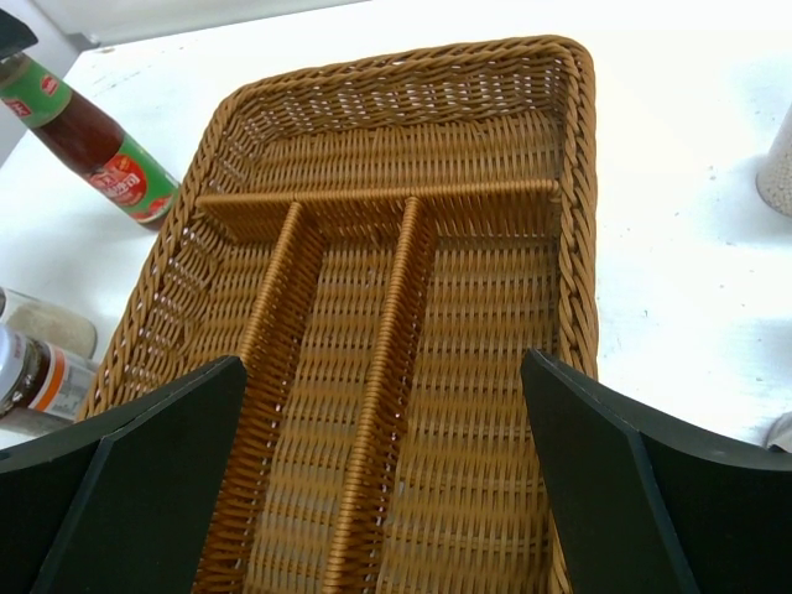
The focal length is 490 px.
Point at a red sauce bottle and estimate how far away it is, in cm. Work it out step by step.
Location: (83, 136)
Endpoints: (65, 162), (104, 113)
Apparent span = sqrt((104 - 65)**2 + (162 - 113)**2) = 63 px
Actual span ~ 4.9 cm
Distance from the camera = focal length * actual span / apparent span = 490 * 4.9 / 63 = 38.1 cm
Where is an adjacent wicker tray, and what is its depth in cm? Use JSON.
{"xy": [386, 235], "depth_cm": 34.3}
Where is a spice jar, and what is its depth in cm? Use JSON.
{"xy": [45, 378], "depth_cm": 30.9}
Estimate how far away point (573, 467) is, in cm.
10.5
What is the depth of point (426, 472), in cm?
27.4
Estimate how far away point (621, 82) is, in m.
0.37
